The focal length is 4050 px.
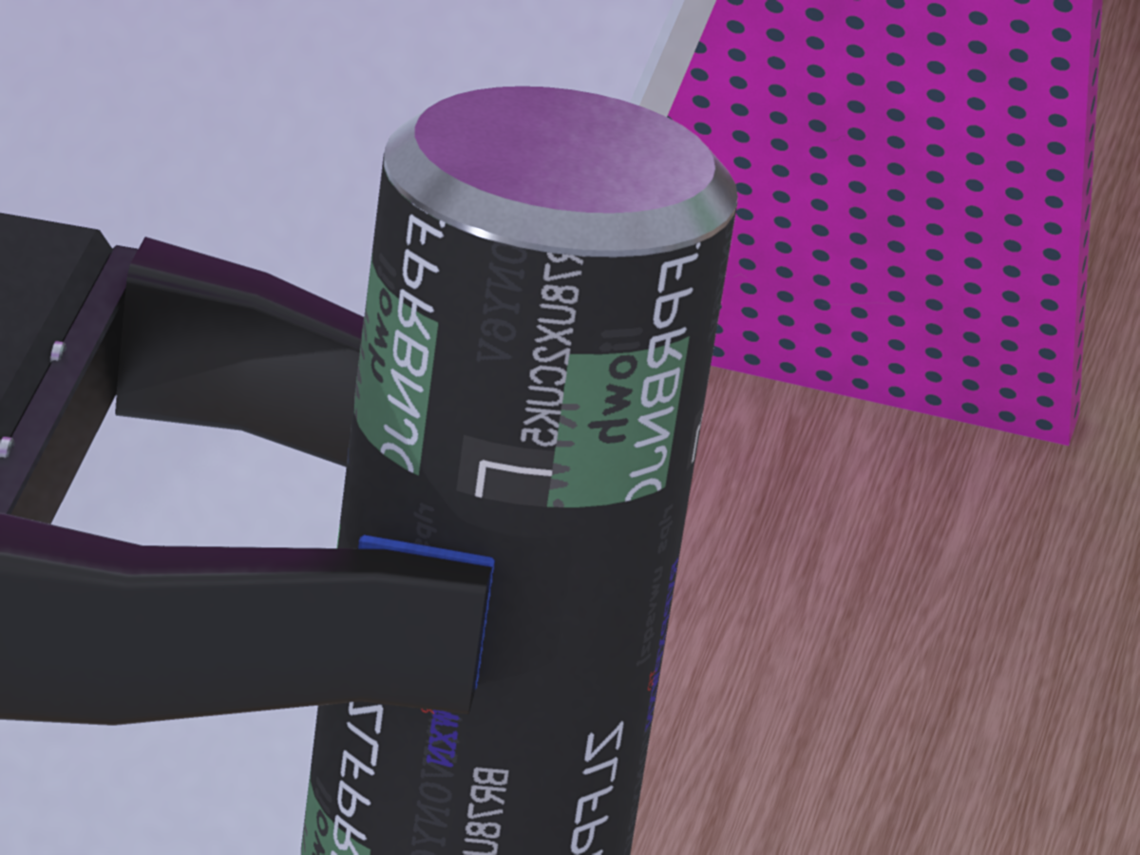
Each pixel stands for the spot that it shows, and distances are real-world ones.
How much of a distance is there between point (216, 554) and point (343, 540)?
37 millimetres

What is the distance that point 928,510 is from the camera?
1.885 meters

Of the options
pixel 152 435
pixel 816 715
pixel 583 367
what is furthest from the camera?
pixel 816 715

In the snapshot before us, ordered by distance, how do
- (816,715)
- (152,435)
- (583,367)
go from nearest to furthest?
(583,367) < (152,435) < (816,715)

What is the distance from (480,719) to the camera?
61.5cm

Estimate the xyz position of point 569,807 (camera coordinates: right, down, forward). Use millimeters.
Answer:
(0, 59, 627)

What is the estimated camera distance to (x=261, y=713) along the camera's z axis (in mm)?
916

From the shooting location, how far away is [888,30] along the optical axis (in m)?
1.715

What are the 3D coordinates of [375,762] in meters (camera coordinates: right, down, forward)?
(-0.030, 0.052, 0.625)

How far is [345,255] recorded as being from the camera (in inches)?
39.21

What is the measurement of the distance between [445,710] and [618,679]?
0.031 metres

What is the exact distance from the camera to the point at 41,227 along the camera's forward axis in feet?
2.229

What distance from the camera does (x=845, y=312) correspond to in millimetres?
1877

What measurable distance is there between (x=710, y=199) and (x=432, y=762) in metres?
0.098

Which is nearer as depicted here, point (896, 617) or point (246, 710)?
point (246, 710)

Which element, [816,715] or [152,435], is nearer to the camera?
[152,435]

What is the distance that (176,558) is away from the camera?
58.7cm

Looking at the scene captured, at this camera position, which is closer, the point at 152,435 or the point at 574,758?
the point at 574,758

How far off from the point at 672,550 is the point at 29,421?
0.331 feet

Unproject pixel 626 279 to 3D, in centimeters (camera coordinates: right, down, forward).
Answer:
(0.8, -2.1, 58.3)

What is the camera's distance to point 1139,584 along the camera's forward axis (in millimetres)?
1851

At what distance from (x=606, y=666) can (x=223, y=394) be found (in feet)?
0.310

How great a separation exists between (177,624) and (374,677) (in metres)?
0.033
